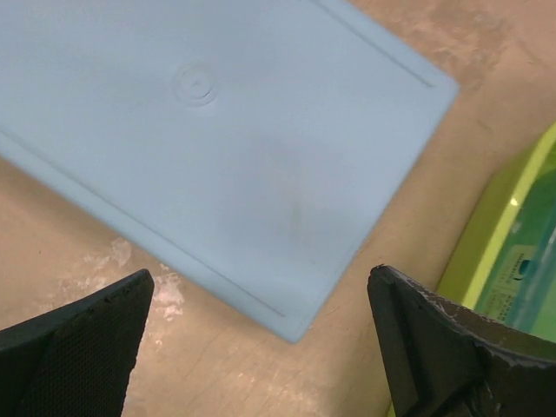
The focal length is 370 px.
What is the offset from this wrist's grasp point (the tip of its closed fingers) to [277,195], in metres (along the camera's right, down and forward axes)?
(0.004, -0.034, 0.068)

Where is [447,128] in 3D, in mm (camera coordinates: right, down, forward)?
(144, -68, 313)

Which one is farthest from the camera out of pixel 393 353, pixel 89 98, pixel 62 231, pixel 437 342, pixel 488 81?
pixel 488 81

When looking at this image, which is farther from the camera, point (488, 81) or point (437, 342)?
point (488, 81)

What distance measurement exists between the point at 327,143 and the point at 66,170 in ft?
0.484

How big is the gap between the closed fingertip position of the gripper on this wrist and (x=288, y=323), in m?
0.078

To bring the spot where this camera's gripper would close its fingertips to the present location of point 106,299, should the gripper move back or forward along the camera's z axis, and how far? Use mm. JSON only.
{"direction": "back", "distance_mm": 40}

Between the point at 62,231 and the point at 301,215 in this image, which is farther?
the point at 62,231

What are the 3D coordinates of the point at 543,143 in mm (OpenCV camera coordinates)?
(170, -41, 233)

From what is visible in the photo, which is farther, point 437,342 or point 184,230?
point 184,230

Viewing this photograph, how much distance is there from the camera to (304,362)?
0.297 meters

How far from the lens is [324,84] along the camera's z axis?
22.1 centimetres

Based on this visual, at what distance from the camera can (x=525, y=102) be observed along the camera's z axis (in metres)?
0.319

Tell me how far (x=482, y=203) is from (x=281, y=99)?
0.615 feet

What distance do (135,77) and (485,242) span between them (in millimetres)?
237

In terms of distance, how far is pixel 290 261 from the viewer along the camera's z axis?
215 mm

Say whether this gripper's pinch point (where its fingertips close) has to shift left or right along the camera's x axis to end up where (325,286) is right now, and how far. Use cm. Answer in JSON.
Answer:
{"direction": "right", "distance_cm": 3.2}

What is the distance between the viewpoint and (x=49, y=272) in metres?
0.286

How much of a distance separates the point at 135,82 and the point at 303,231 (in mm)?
128

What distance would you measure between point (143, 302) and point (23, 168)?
128 mm

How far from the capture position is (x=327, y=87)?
221 mm

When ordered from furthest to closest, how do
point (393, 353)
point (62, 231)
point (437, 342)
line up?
1. point (62, 231)
2. point (393, 353)
3. point (437, 342)

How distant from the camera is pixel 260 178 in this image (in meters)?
0.215

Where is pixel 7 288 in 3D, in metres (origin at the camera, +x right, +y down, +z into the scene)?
(-0.205, 0.061, 0.284)

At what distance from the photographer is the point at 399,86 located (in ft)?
0.736

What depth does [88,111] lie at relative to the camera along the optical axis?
21.0 cm
